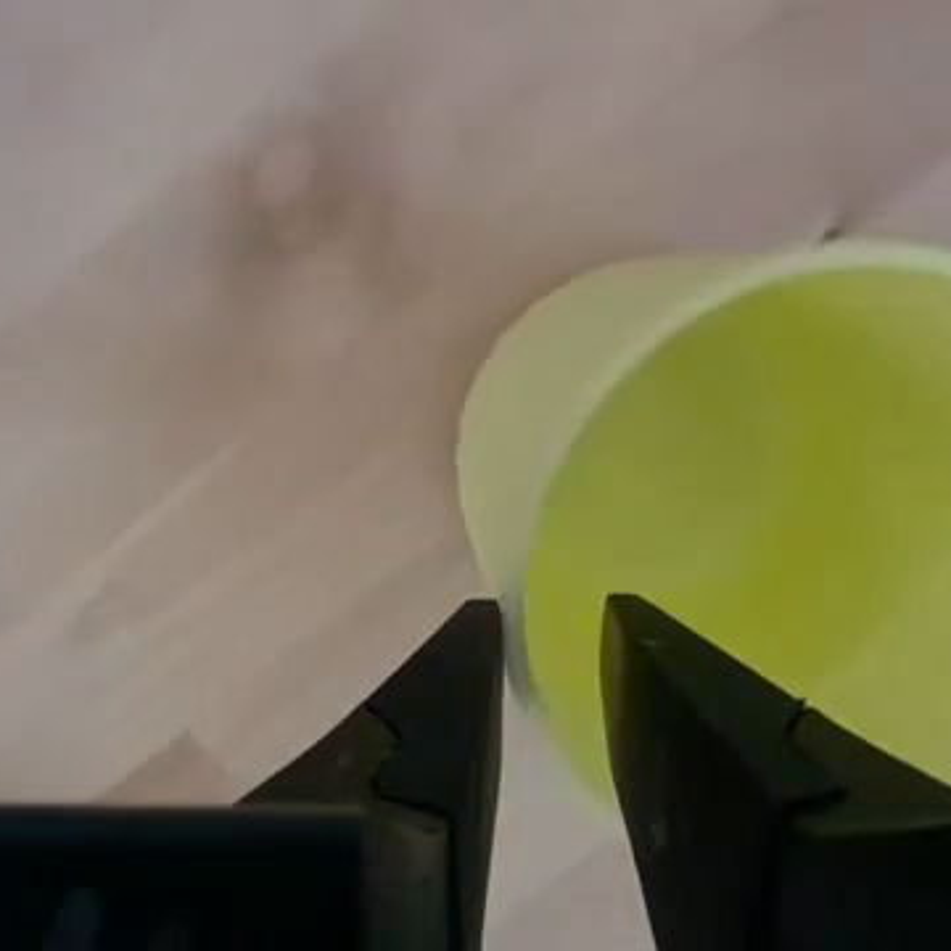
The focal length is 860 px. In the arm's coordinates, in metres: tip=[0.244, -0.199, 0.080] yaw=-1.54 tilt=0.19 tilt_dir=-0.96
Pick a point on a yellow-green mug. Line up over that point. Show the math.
Yellow-green mug: at (804, 445)
Where the gripper would land: (435, 477)
Error right in the image ≈ 0.073 m
Error up in the image ≈ 0.011 m
Image right, in the arm's axes = (cos(yaw), sin(yaw)) = (cos(-1.54), sin(-1.54)) = (0.031, -1.000)
Image up, in the arm's axes = (-sin(yaw), cos(yaw)) = (1.000, 0.031)
Move = error right × image right + error up × image up = 0.073 × (0.031, -1.000) + 0.011 × (1.000, 0.031) = (0.013, -0.073) m
Target = tip + move = (0.244, -0.199) + (0.013, -0.073) = (0.257, -0.272) m
Distance to move = √(0.013² + (-0.073)²) = 0.074 m
Lined up before moving (within 0.02 m)? 0.074 ≥ 0.02, so no
